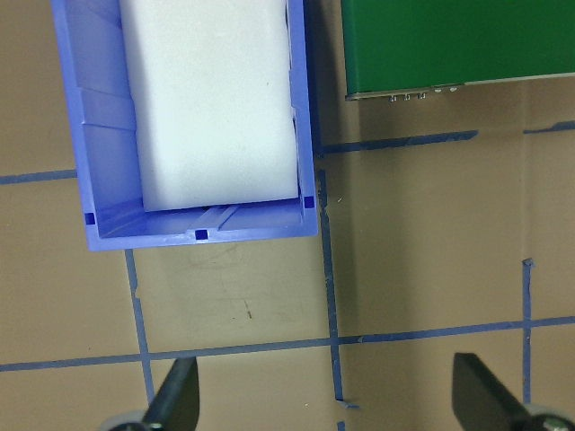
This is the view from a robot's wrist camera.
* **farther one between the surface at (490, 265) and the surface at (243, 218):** surface at (490, 265)
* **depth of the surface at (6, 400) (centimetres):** 53.2
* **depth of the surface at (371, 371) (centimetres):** 50.9
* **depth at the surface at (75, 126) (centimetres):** 34.7
